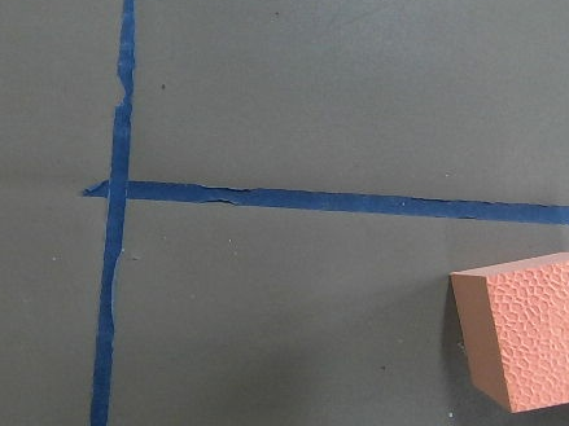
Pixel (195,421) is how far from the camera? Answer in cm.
31.9
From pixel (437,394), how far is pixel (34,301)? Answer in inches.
8.8
